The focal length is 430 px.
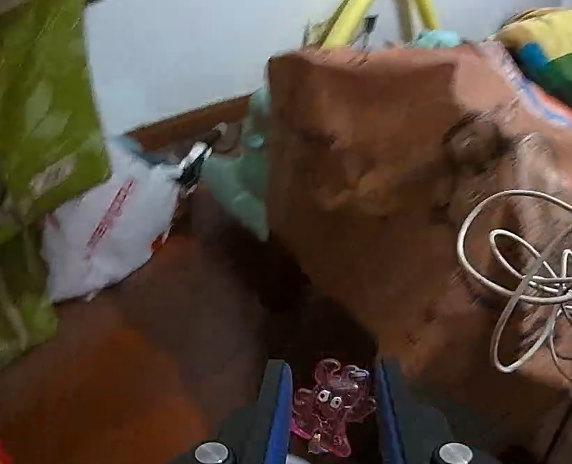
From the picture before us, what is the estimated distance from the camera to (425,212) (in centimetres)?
38.0

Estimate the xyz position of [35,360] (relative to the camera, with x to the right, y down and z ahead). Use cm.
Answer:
(-44.9, 21.2, 63.5)

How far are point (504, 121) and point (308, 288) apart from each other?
0.542 meters

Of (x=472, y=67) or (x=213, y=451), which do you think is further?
(x=472, y=67)

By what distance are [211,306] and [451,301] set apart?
517mm

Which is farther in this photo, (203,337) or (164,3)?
(164,3)

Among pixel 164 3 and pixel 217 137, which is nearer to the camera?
pixel 164 3

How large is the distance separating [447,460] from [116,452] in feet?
2.091

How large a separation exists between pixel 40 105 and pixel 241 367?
508mm

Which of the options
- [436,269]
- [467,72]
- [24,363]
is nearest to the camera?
[436,269]

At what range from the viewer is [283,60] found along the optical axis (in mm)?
454

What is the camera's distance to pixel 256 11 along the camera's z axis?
1.005 meters

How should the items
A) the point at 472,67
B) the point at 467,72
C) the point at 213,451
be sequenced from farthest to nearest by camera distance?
1. the point at 472,67
2. the point at 467,72
3. the point at 213,451

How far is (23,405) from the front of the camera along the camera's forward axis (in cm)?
57.3

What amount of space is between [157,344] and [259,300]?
0.678 feet

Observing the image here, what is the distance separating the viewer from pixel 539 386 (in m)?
0.312

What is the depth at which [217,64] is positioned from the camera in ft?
3.440

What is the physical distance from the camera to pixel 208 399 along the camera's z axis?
640 mm

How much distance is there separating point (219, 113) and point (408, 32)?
80.7cm

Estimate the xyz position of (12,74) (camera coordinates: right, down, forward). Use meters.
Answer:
(-0.261, -0.152, 0.324)

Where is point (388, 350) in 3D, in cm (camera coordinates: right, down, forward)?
(9.4, 10.9, 37.5)

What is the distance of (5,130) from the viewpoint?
350 mm

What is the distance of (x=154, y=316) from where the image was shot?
0.737 metres
